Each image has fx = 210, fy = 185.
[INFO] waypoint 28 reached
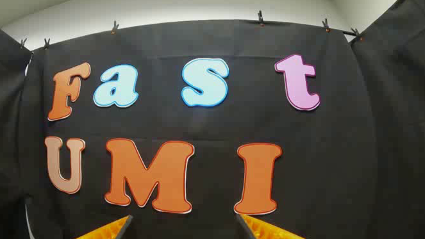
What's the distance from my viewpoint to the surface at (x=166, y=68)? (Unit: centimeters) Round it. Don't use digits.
Eighty-three centimetres.
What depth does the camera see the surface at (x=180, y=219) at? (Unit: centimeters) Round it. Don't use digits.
Sixty-five centimetres.
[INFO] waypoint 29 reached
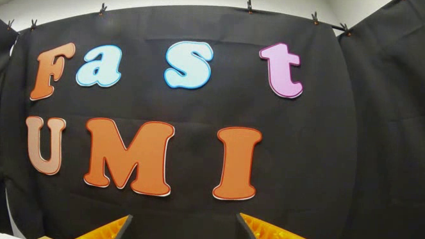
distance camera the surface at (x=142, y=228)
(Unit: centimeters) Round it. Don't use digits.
Sixty-four centimetres.
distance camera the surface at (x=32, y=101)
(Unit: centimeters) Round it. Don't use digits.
Seventy centimetres.
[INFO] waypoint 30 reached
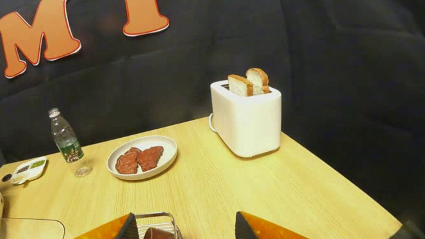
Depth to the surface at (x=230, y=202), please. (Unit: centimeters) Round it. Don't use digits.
Thirty-four centimetres.
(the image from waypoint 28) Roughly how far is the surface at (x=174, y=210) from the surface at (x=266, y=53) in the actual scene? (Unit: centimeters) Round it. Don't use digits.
Eighty-one centimetres.
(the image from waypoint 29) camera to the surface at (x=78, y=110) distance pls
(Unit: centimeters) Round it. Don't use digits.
Seventy-one centimetres.
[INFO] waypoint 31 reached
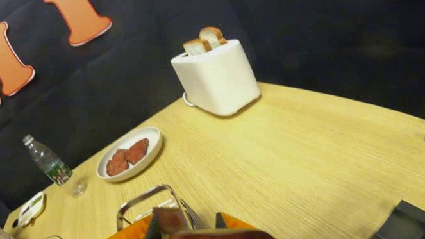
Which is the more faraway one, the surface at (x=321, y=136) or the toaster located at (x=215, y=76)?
The toaster located at (x=215, y=76).
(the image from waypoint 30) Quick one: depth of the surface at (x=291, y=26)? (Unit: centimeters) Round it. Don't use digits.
Sixty-nine centimetres.
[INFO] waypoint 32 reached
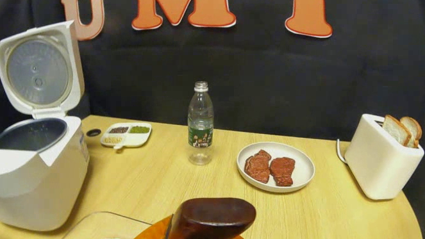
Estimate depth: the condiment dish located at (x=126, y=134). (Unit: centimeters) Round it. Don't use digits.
Sixty-three centimetres.
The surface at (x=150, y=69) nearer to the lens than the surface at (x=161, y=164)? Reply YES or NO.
NO.
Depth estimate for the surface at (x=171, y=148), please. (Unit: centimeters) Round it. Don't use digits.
Fifty-seven centimetres.
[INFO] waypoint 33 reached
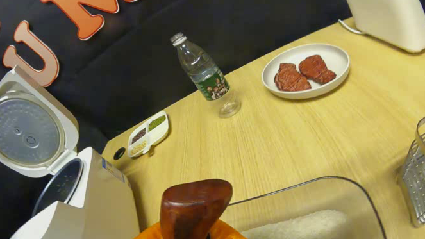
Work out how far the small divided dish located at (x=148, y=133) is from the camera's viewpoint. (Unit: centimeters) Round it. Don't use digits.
Fifty-nine centimetres.
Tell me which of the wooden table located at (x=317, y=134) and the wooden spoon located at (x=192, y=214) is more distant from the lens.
The wooden table.
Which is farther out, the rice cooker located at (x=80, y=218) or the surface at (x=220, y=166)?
The surface at (x=220, y=166).
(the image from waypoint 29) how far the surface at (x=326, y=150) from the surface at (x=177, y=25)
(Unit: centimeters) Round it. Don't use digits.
Eighty-six centimetres.
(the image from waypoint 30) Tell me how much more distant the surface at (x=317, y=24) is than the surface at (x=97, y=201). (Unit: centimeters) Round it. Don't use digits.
Twenty-two centimetres.
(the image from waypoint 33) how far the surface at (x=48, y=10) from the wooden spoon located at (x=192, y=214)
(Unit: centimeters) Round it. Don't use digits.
Seventy-eight centimetres.
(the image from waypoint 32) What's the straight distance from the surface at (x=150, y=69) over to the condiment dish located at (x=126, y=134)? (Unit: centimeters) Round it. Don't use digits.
Twenty-seven centimetres.
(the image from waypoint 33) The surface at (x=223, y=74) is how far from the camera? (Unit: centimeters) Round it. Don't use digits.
Sixty-five centimetres.
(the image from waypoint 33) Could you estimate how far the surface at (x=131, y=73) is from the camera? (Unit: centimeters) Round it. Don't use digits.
Sixty-four centimetres.
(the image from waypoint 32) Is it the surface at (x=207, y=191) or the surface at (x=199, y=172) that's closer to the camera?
The surface at (x=207, y=191).
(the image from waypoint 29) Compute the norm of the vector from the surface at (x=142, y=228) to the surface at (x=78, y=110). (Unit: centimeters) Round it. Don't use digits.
Fifty-nine centimetres.
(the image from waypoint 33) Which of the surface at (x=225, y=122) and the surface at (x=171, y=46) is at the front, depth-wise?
The surface at (x=225, y=122).
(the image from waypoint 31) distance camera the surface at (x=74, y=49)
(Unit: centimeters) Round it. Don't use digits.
Fifty-two centimetres.
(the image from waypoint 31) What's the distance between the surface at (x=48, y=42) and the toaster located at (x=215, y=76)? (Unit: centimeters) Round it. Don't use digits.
Fifty-six centimetres.
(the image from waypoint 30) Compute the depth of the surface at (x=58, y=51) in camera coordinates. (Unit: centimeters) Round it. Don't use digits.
Fifty-two centimetres.
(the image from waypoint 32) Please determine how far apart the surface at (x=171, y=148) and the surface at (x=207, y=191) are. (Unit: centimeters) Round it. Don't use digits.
Twenty-one centimetres.
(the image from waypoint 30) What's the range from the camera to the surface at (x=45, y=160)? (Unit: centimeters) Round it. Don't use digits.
Fifty-five centimetres.
